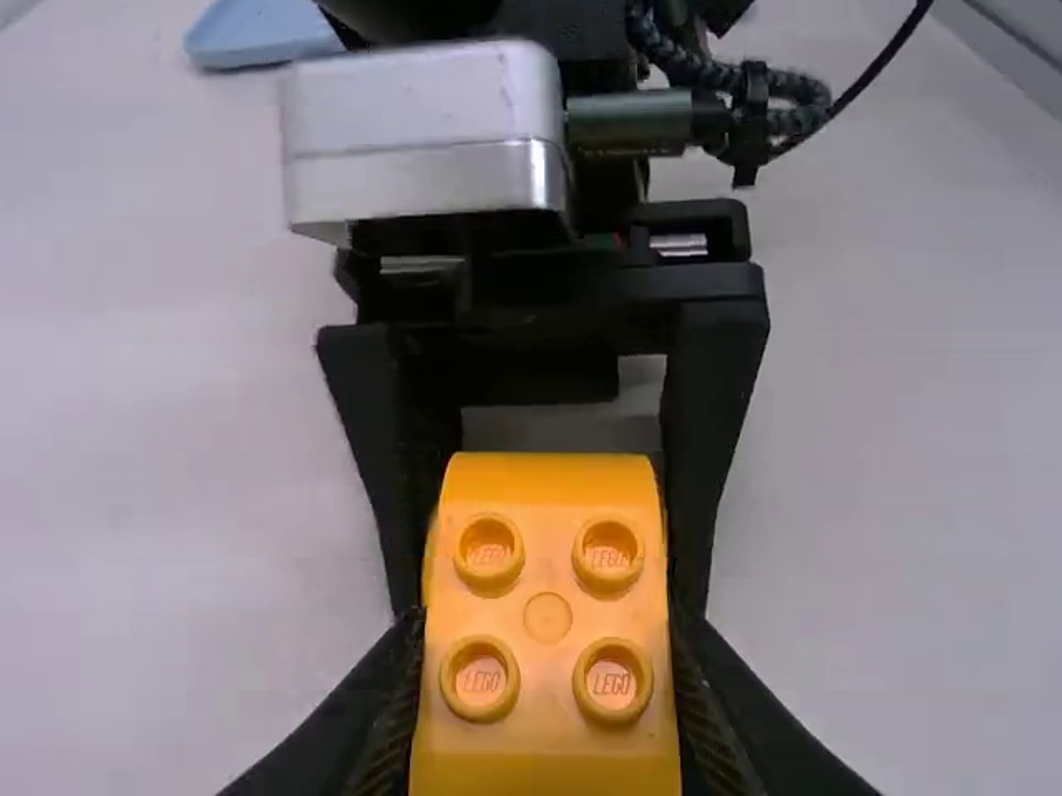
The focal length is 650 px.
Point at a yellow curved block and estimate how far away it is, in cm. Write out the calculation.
Pixel: (548, 614)
Edge pixels: (427, 625), (667, 625)
Size in the image = 667 - 427 = 240 px
True size: about 3.1 cm
Distance from the camera = focal length * true size / size in the image = 650 * 3.1 / 240 = 8.4 cm
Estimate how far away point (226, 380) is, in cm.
23.6
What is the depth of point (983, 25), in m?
0.365
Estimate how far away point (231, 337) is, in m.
0.251
